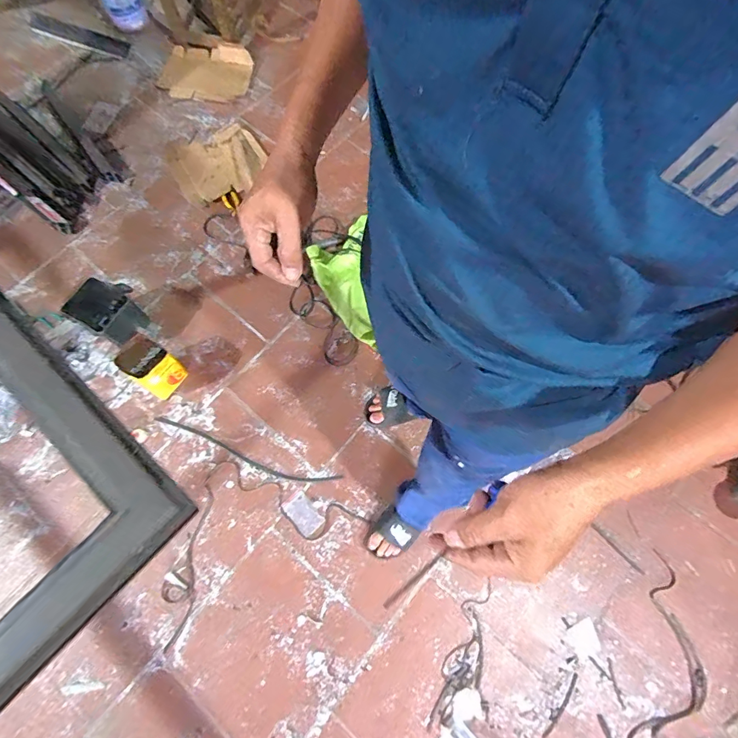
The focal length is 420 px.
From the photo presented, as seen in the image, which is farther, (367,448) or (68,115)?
(68,115)

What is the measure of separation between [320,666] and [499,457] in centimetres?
86.7

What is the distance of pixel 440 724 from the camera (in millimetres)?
1027

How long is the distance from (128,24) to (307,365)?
1.714 meters

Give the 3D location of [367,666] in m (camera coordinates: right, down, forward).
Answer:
(-0.003, 0.748, 1.067)

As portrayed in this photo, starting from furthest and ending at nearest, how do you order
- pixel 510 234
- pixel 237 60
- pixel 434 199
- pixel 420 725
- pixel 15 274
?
1. pixel 237 60
2. pixel 15 274
3. pixel 420 725
4. pixel 434 199
5. pixel 510 234

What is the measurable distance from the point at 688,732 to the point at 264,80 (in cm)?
250.0

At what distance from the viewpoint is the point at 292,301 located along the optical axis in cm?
138.7

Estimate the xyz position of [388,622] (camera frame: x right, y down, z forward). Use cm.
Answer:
(5.1, 66.1, 110.4)

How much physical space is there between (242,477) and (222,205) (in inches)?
37.62

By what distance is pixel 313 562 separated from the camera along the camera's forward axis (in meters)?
1.145

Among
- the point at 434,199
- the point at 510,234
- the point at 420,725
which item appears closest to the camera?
the point at 510,234

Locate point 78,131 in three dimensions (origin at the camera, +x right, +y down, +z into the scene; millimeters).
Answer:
(-1066, -873, 1556)

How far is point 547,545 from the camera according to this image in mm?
315

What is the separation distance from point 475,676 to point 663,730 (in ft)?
1.507

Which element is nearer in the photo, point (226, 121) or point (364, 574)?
point (364, 574)

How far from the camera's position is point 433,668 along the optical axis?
1068 mm

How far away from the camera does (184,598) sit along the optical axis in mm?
1114

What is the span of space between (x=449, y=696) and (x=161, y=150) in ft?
6.578

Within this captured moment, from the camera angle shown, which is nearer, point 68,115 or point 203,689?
point 203,689

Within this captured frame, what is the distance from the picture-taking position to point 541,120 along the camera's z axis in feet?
0.639

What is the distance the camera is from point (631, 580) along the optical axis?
113.8 centimetres

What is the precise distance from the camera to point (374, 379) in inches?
51.58
